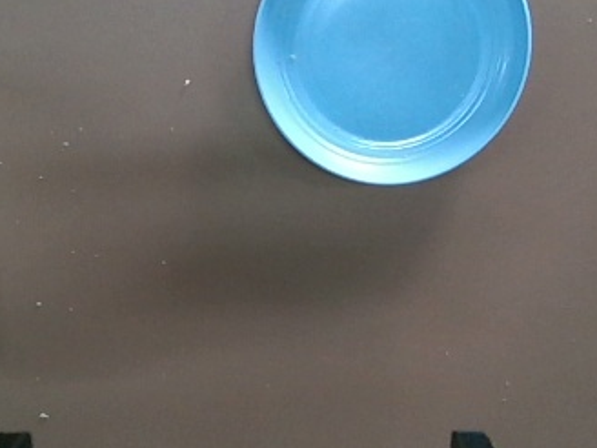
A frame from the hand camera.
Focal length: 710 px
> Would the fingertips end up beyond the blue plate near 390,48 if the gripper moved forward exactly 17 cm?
No.
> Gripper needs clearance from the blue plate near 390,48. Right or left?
Left.
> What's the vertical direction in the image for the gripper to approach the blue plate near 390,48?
Up.
